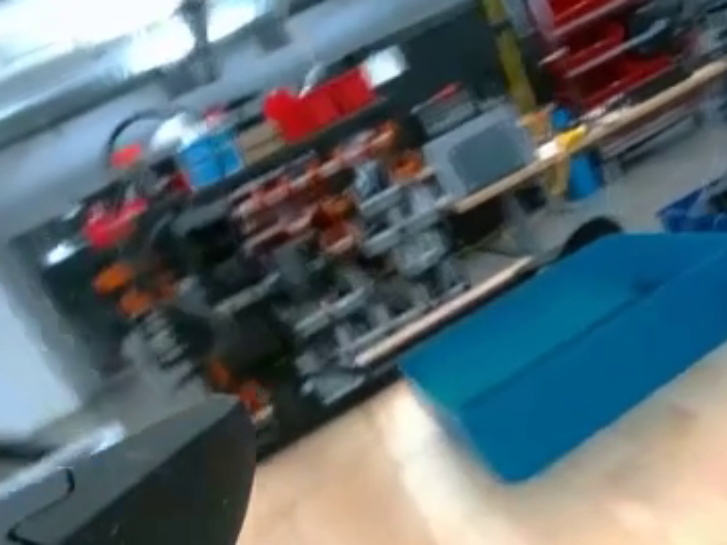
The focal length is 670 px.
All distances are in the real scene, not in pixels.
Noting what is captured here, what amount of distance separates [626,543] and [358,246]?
2.019 metres

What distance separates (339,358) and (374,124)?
1.660m

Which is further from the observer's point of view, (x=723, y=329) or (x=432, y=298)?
(x=432, y=298)

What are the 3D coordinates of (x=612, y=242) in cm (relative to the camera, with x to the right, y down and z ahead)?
(23.9, -2.9, 61.7)

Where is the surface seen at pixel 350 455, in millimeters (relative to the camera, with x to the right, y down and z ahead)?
(-11, 175, 636)

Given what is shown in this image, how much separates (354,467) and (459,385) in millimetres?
123

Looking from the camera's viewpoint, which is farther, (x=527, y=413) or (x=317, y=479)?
(x=317, y=479)

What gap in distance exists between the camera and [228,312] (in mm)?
574

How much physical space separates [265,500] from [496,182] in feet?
6.182

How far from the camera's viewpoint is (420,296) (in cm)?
243.2

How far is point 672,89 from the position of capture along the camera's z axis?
2450 millimetres

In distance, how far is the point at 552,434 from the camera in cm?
44.0

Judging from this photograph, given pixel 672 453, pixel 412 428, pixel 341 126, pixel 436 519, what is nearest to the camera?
pixel 672 453

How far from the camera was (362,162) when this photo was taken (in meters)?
2.287

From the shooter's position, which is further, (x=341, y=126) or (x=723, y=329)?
(x=341, y=126)

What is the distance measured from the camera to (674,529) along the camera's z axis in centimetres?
32.6

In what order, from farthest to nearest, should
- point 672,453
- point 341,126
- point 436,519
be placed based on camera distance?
1. point 341,126
2. point 436,519
3. point 672,453

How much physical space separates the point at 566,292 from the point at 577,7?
177.99 inches

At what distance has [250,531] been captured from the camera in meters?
0.597

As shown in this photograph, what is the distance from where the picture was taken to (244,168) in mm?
2298

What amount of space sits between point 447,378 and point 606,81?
419.8 centimetres

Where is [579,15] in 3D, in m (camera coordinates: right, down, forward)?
(1.492, -1.771, 4.504)

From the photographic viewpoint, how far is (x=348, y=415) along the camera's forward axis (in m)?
0.740
